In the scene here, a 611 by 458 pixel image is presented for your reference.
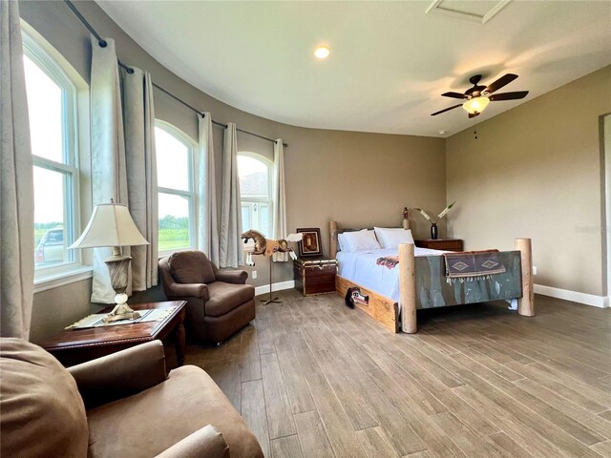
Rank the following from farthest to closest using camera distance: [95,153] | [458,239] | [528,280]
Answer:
[458,239]
[528,280]
[95,153]

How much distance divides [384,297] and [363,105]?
2.89m

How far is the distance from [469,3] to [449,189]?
13.3 ft

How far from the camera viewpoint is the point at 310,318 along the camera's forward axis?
10.5 ft

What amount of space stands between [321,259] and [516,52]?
3602 mm

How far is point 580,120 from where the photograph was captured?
345 cm

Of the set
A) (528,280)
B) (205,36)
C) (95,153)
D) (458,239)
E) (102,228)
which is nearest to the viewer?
(102,228)

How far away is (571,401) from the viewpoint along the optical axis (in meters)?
1.64

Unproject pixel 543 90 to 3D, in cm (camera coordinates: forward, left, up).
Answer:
(369, -343, 200)

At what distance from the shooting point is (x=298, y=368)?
2092 millimetres

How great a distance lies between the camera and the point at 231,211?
3.62 m

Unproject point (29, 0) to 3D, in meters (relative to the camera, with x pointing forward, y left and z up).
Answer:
(1.55, 1.67, 1.38)

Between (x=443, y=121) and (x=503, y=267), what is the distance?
9.71ft

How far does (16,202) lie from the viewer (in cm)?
124

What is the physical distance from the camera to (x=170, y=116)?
2963mm

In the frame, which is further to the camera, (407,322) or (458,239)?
(458,239)

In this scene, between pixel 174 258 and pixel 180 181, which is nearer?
pixel 174 258

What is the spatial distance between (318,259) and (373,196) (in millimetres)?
1834

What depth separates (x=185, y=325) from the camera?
254 cm

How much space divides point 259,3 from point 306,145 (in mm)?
2749

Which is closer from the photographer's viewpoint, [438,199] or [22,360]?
[22,360]

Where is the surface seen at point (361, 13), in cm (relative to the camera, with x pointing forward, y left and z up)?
(222, -48, 187)

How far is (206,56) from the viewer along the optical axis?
9.04 feet
